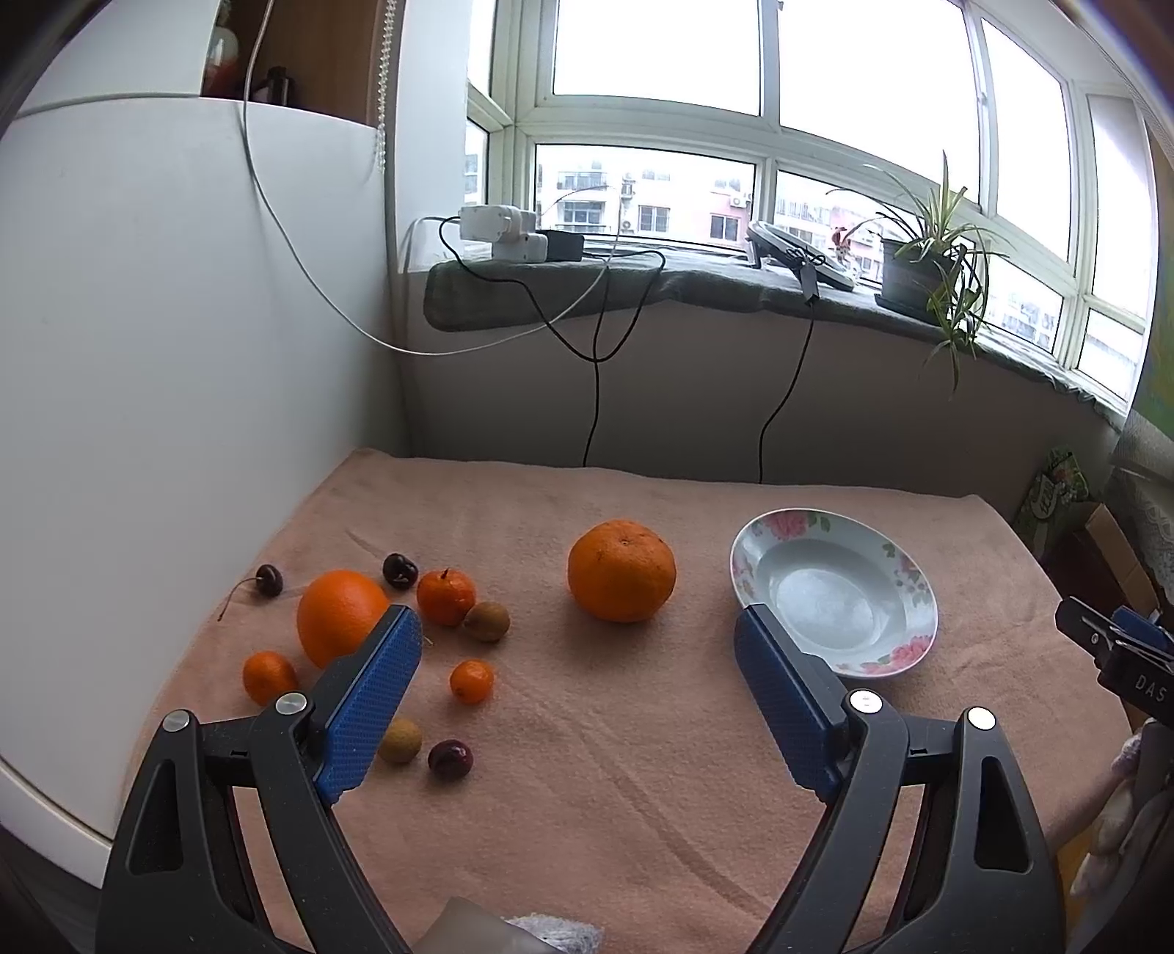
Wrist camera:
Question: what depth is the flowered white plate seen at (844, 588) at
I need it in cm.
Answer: It's about 31.8 centimetres away.

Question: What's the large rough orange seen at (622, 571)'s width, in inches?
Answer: Just about 2.8 inches.

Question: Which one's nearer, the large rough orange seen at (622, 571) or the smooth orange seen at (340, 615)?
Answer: The smooth orange, I think.

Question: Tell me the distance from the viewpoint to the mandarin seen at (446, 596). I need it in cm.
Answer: The depth is 27.9 centimetres.

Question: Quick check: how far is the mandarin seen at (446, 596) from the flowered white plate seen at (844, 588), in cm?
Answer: I'd say 30.7 centimetres.

